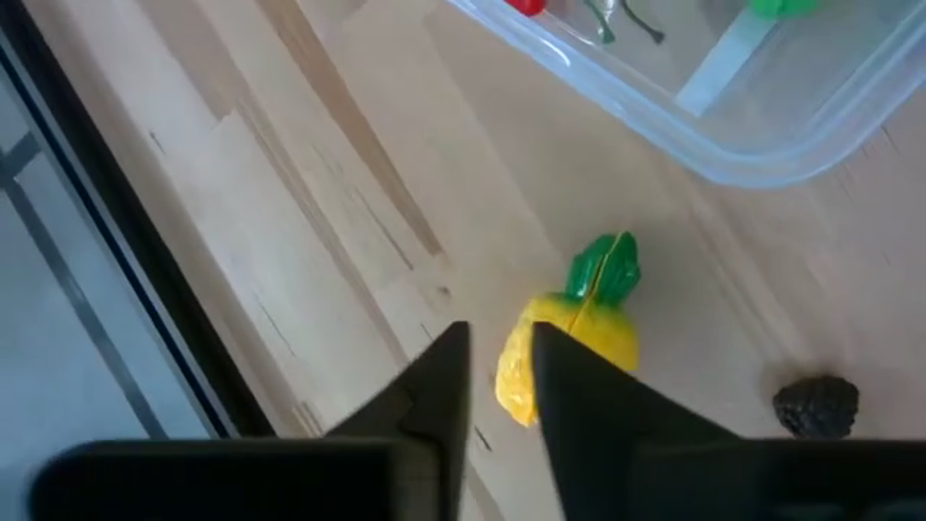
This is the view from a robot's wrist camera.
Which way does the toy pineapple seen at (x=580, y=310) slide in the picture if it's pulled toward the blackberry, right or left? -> right
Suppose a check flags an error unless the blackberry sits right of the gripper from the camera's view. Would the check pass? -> yes
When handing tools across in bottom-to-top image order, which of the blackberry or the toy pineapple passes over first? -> the blackberry
